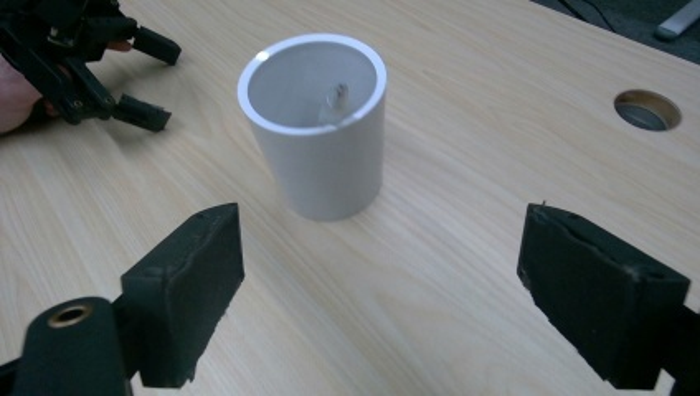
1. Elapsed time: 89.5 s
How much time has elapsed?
89.5 seconds have elapsed.
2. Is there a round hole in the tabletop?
Yes, on the right
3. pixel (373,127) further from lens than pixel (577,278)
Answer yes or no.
Yes
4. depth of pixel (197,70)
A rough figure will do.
37 centimeters
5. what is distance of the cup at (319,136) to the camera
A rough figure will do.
18 centimeters
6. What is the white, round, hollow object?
A cup or similar container
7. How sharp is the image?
Slightly soft and grainy
